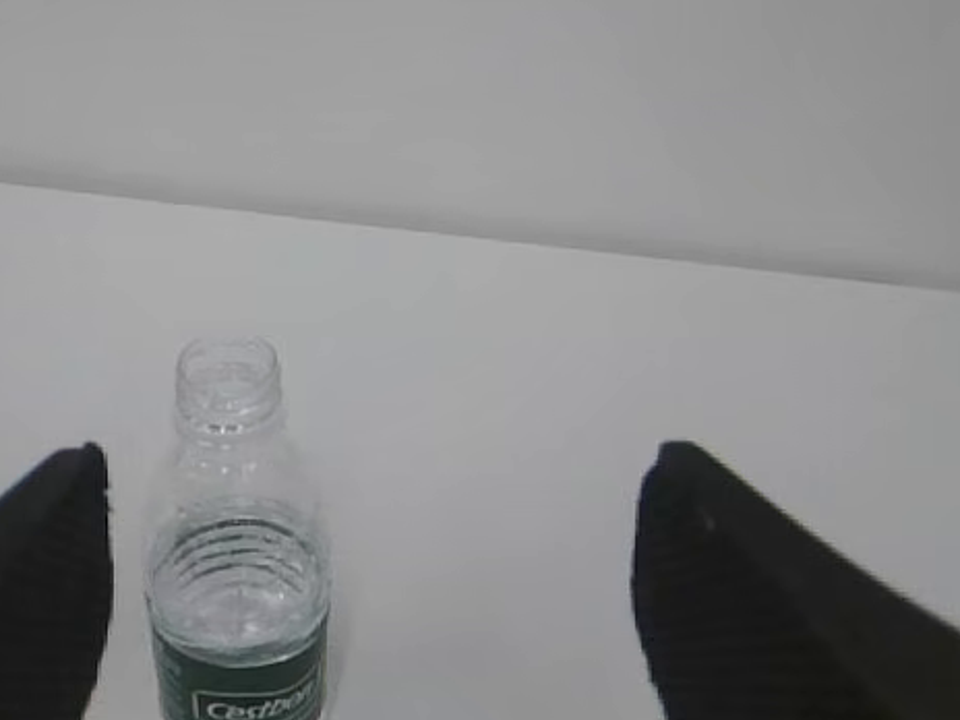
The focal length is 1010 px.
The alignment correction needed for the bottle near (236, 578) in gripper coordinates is 36 millimeters left and 134 millimeters down.
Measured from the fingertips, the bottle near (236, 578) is 194 millimeters away.
